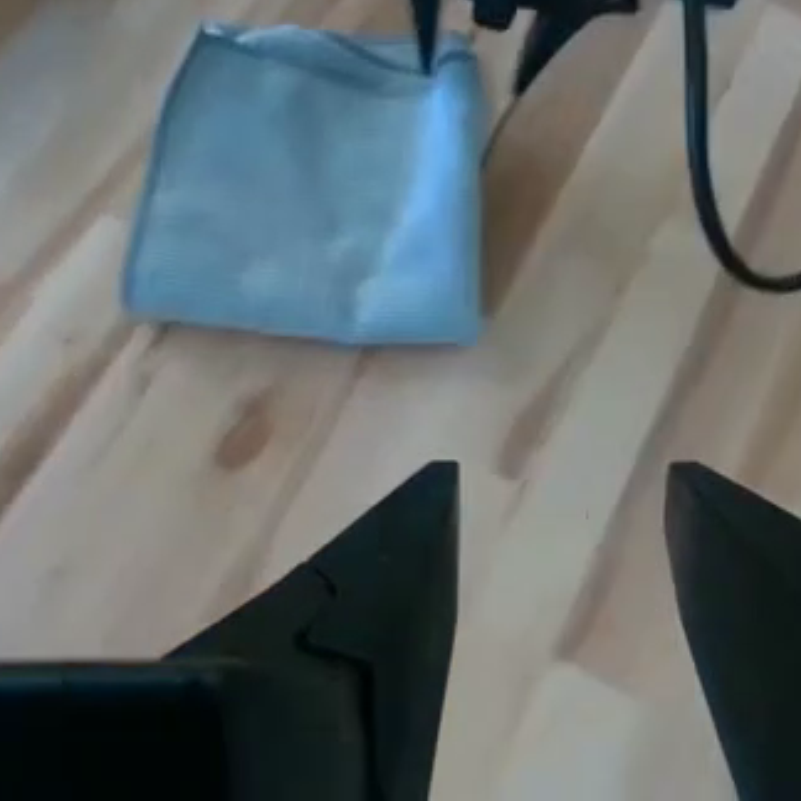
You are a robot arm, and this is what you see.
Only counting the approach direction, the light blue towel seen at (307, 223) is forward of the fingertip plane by 27 centimeters.
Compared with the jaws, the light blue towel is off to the left.
